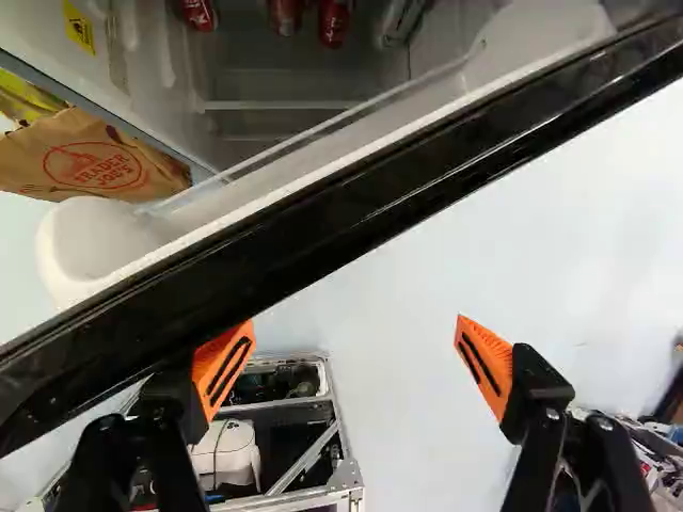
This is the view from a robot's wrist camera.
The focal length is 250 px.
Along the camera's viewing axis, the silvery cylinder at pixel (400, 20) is 41.3 cm out.
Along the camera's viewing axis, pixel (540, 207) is 104.8 cm out.
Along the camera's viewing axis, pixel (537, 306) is 112.9 cm out.
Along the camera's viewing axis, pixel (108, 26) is 21.9 cm out.
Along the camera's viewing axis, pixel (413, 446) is 112.0 cm out.
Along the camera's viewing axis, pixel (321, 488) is 42.7 cm out.
